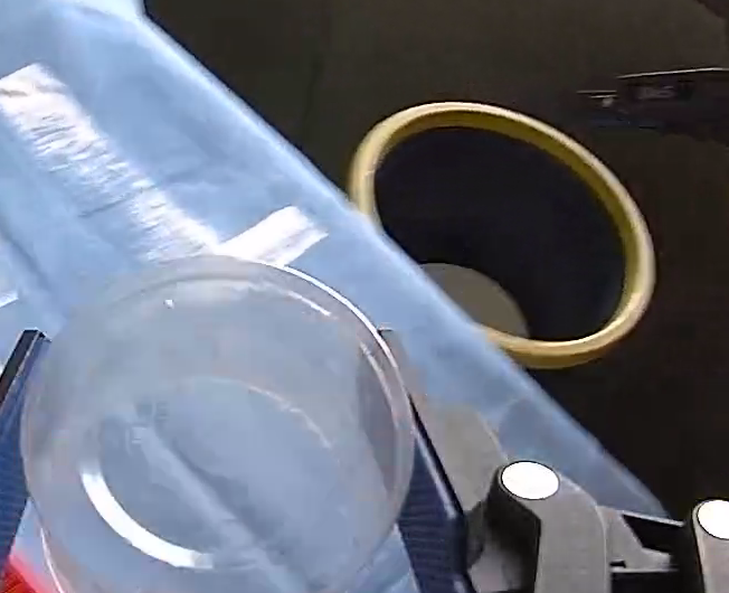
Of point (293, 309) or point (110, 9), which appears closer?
point (293, 309)

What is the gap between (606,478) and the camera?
322mm

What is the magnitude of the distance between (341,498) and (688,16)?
2.323ft

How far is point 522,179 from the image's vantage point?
1.869ft

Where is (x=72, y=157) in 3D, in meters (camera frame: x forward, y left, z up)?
(0.351, 0.161, 0.076)

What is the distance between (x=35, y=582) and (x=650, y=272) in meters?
0.438

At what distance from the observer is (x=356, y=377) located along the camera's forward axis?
3.78 inches

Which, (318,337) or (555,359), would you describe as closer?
(318,337)

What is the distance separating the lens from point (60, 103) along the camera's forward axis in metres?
0.369

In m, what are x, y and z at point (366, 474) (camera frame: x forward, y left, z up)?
(0.092, -0.001, -0.024)

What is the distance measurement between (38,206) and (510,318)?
0.423m

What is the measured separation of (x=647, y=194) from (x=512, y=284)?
285mm

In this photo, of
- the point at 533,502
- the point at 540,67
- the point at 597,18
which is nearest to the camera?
the point at 533,502

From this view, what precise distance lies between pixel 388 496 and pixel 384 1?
2.828 feet

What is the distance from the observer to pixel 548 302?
0.595 metres

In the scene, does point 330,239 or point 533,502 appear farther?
point 330,239

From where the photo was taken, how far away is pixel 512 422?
1.074 feet

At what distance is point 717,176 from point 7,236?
72.4 centimetres

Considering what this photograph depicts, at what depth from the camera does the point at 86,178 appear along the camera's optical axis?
345 millimetres

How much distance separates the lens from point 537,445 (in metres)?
0.323

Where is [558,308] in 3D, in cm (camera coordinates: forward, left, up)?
(58.0, -16.8, -1.4)

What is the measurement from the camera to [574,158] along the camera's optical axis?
545 millimetres

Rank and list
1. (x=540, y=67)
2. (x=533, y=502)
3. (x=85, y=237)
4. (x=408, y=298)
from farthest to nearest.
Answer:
(x=540, y=67) → (x=408, y=298) → (x=85, y=237) → (x=533, y=502)
